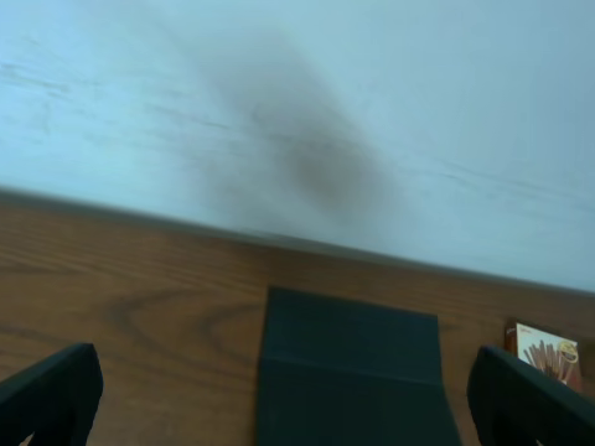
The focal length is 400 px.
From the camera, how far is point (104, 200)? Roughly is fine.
Roughly 45cm

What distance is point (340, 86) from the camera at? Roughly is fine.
Roughly 31cm

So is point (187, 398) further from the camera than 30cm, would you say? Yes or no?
Yes

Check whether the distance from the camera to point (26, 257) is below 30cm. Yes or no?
No

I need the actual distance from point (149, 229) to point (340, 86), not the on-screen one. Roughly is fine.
Roughly 26cm

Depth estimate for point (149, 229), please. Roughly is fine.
Roughly 44cm

